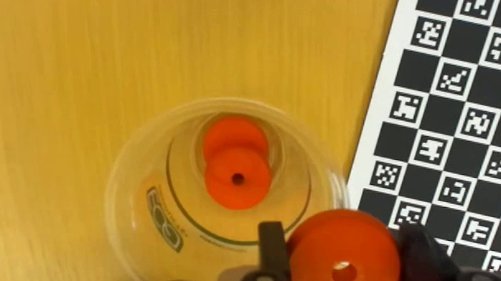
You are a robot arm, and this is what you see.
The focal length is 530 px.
With the gripper opened to 10 millimeters, will the reddish-orange disc at pixel column 237, row 173 fit between the fingers? Return a boolean.
=> false
Need depth of the reddish-orange disc at pixel column 237, row 173 from the camera. Use mm. Tell me briefly.
=> About 289 millimeters from the camera.
